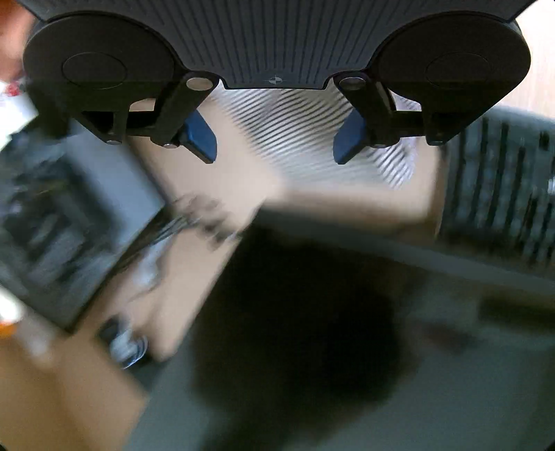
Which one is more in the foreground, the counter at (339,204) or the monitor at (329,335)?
The monitor.
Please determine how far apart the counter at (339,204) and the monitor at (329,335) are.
19.4 centimeters.
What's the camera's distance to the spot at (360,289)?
18.4 centimeters.
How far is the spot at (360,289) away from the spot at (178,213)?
53.6 centimeters.
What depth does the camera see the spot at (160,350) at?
41.0 centimeters.
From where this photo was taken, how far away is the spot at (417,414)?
11.3 centimeters.
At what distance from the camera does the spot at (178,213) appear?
61.6 centimeters.
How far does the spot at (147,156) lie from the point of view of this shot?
49.0 centimeters.
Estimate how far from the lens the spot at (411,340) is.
14.7 centimeters.
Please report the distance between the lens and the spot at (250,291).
21.2 centimeters.
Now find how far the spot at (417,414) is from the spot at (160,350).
44.6 centimeters.
